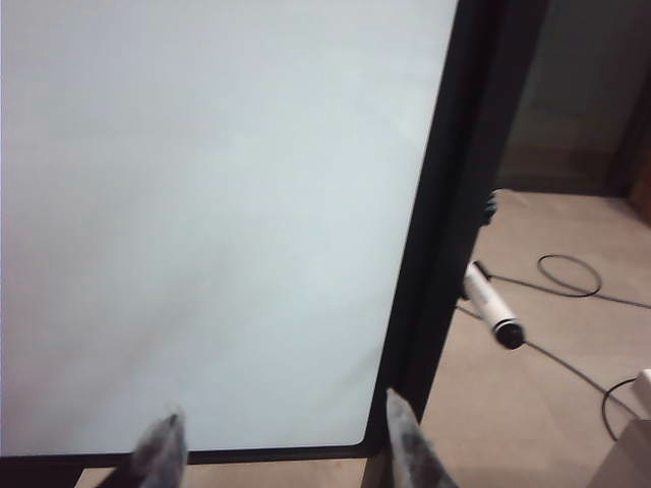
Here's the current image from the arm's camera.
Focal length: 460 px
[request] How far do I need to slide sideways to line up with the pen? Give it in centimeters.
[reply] My estimate is 9.5 cm to the right.
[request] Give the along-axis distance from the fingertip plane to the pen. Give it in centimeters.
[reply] 14.0 cm forward.
